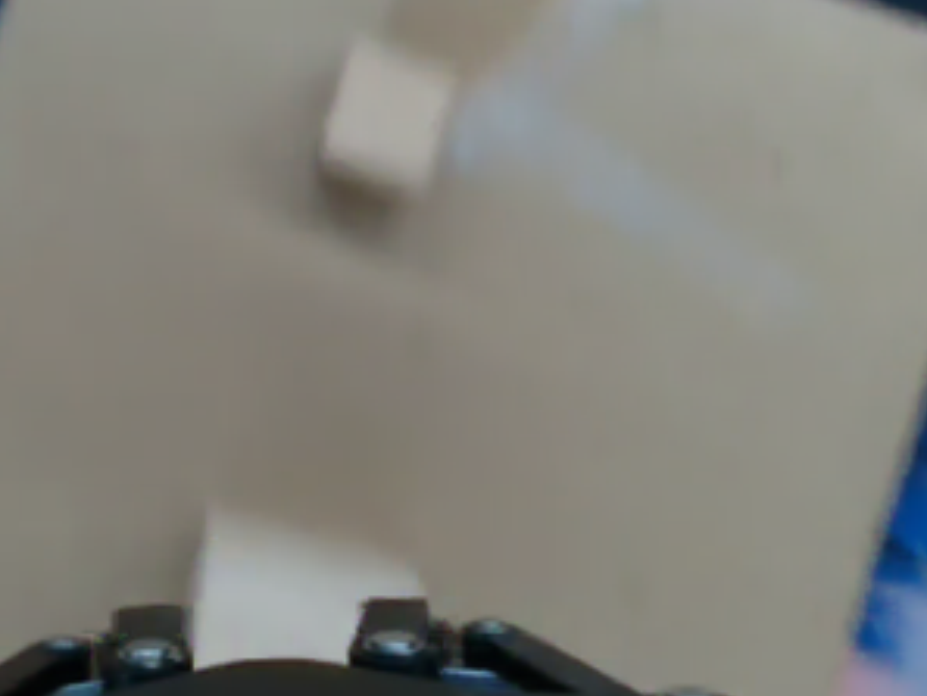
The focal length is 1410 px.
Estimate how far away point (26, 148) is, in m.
0.41
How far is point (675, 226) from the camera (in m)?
0.42
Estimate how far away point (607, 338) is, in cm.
41.5
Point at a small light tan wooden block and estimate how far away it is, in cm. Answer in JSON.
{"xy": [397, 88], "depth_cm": 38.0}
